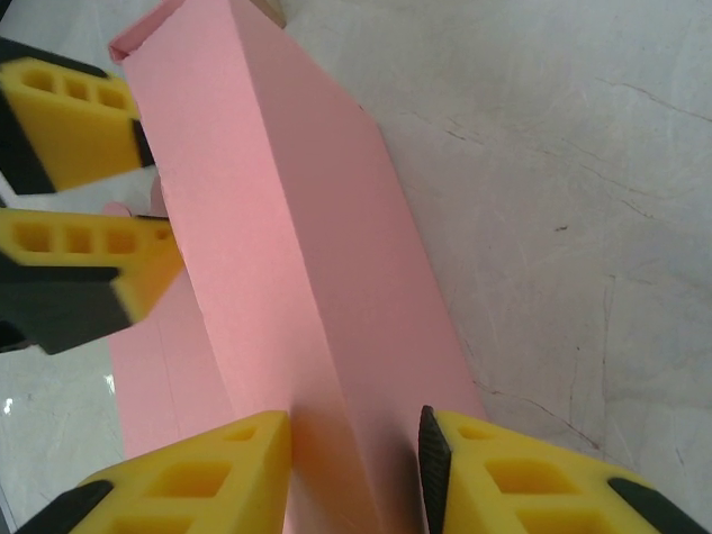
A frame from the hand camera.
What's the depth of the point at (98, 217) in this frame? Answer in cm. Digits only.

14.2

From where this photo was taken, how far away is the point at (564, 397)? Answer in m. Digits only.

0.156

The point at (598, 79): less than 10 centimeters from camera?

no

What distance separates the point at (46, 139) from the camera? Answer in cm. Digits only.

16.7

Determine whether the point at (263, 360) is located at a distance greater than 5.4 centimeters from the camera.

yes

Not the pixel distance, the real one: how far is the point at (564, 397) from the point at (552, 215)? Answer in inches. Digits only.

2.6

